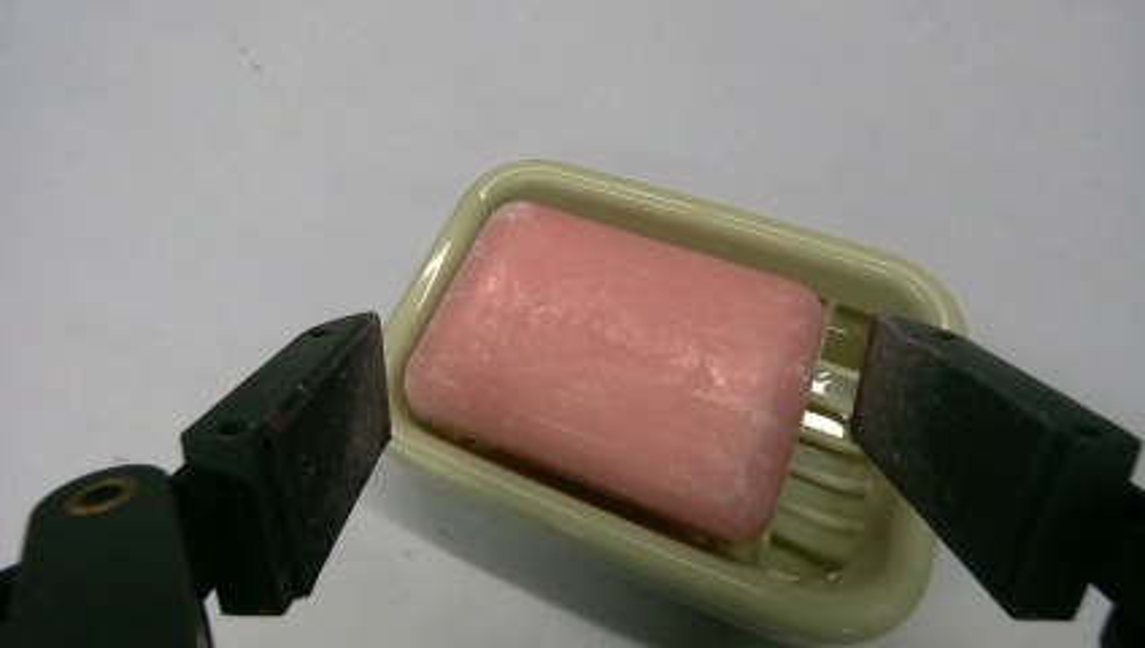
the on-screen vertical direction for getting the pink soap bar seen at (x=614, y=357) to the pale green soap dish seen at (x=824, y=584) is down
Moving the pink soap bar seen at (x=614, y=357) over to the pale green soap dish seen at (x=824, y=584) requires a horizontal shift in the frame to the right.
